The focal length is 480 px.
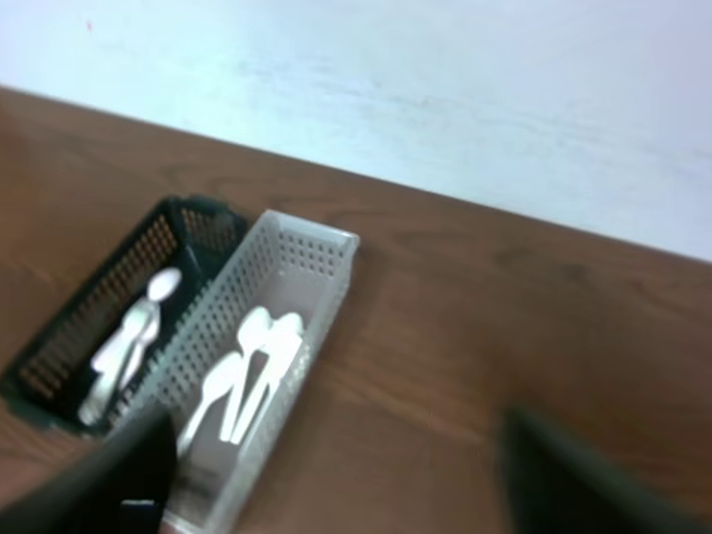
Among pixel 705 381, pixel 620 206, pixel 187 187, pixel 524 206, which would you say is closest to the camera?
pixel 705 381

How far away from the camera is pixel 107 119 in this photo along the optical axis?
0.863 meters

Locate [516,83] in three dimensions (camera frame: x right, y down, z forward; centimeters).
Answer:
(18.6, -21.3, 56.7)

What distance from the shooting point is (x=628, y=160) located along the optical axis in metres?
0.592

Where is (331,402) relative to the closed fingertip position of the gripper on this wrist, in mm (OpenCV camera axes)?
(-22, 114, 430)

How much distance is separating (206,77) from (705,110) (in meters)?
0.642

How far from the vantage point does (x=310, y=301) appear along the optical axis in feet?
1.982

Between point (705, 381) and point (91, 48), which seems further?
point (91, 48)

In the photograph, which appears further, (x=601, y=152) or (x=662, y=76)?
(x=601, y=152)

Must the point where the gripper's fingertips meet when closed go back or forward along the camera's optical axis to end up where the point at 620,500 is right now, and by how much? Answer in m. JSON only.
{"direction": "back", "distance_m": 0.035}

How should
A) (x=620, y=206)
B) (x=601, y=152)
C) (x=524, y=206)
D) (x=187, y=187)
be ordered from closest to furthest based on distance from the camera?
(x=601, y=152) → (x=620, y=206) → (x=524, y=206) → (x=187, y=187)

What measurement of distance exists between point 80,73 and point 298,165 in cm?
43.2

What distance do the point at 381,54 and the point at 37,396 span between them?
55.2cm

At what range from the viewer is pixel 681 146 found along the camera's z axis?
0.557 meters

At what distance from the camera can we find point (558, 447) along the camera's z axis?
7.4cm

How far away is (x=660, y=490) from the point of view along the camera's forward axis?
18.63 inches

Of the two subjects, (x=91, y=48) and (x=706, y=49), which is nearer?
(x=706, y=49)

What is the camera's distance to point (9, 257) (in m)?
0.653

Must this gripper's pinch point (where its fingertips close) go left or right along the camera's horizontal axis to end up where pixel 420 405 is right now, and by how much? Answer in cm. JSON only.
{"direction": "right", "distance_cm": 7.4}

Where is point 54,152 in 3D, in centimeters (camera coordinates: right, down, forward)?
(-52.5, -20.0, 80.2)

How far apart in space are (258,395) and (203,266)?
207mm

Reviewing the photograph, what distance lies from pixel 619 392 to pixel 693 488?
10.4 cm

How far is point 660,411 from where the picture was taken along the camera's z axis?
52.3cm

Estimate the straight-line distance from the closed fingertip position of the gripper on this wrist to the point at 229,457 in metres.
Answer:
0.437

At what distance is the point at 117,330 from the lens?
0.558 metres

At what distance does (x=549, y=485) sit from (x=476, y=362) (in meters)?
0.503

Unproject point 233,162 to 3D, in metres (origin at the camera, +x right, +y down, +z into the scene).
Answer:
(-0.203, -0.173, 0.784)
